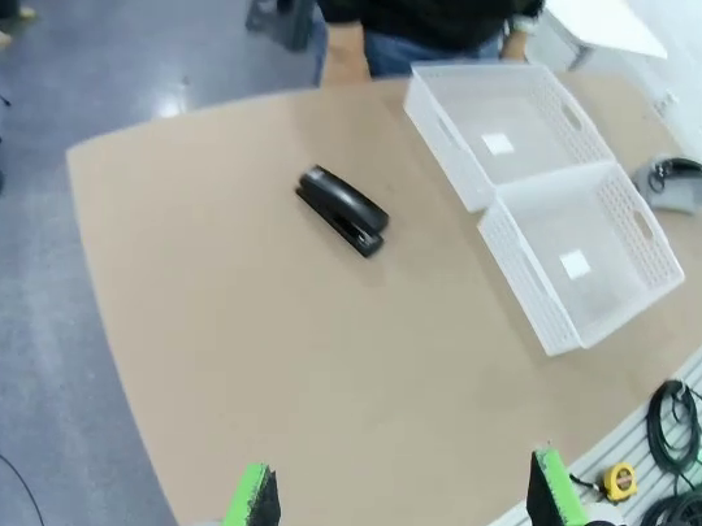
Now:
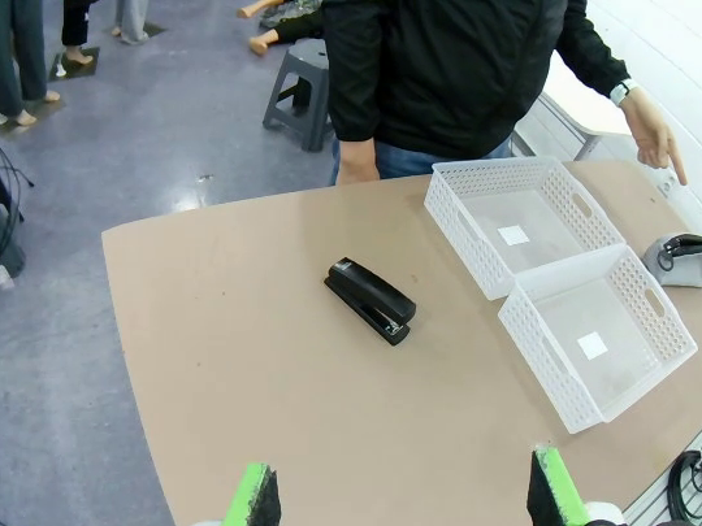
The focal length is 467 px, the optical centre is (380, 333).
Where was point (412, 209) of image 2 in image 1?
[392, 114]
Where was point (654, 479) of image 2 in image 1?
[634, 407]
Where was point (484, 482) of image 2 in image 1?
[456, 401]
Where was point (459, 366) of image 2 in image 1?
[435, 281]
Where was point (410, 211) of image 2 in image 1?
[389, 115]
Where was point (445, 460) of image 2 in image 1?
[417, 378]
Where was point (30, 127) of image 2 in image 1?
[5, 46]
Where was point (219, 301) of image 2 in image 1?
[186, 217]
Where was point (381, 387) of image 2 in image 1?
[353, 302]
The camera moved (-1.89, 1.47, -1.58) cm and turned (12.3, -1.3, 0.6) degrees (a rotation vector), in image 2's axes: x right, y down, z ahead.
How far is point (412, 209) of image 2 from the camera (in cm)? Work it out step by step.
Same point in image 1: (392, 114)
Lens distortion: too large to triangulate
Depth: about 69.4 cm
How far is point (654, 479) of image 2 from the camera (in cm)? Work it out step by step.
Same point in image 1: (634, 407)
Lens distortion: too large to triangulate
Depth: about 56.7 cm
